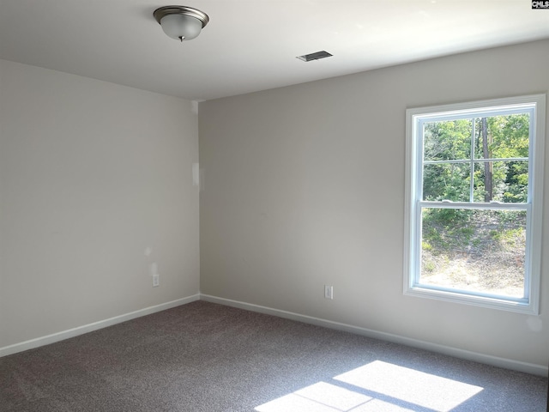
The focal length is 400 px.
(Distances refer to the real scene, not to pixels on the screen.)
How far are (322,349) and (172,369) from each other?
1.25 m

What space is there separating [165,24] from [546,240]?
3000mm

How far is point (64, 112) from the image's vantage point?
12.0 ft

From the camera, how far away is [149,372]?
118 inches

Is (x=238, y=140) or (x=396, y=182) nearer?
(x=396, y=182)

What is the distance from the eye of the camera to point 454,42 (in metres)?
2.90

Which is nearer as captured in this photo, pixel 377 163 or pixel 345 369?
pixel 345 369

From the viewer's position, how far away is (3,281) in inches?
128

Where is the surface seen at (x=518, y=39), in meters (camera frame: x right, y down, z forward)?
(1.75, -1.19, 2.83)

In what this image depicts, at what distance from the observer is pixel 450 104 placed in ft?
10.5

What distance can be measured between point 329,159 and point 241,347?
1.94 metres

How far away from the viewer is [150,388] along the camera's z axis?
275cm

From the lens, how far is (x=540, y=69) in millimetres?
2848

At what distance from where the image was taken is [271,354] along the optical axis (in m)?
3.32

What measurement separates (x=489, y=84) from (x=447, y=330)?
1.98m

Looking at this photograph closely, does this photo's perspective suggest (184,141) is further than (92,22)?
Yes

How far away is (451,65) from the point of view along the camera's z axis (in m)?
3.20

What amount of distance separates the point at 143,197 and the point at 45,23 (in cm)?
210

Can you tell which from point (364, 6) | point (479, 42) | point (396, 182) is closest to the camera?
point (364, 6)

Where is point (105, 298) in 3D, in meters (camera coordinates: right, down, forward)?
(-1.71, 0.93, 3.99)

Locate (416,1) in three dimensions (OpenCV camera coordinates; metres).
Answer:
(0.81, -1.16, 2.25)

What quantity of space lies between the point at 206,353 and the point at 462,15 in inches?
122

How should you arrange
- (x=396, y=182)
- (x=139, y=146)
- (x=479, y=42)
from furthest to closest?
(x=139, y=146) > (x=396, y=182) > (x=479, y=42)
